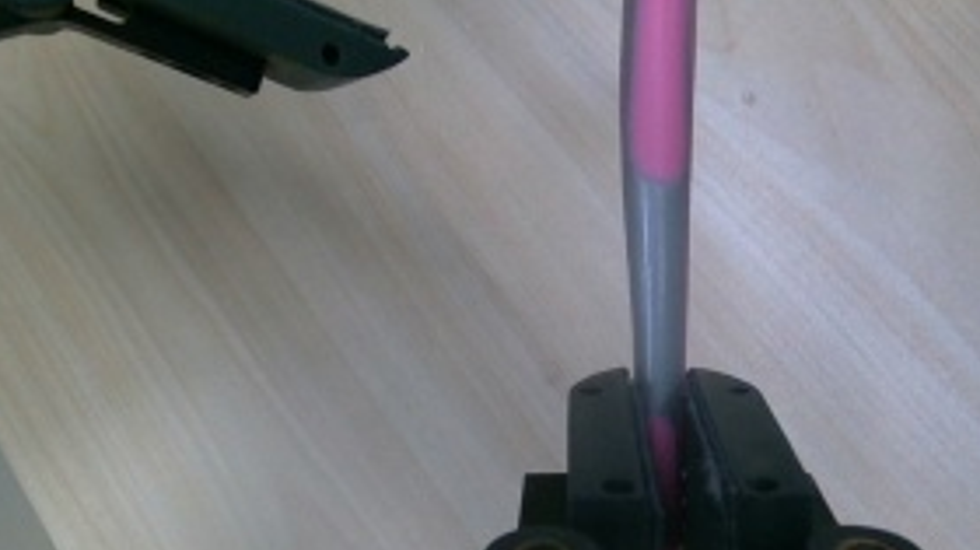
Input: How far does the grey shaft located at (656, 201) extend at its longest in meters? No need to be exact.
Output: about 0.03 m
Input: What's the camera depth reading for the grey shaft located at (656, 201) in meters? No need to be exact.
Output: about 0.08 m
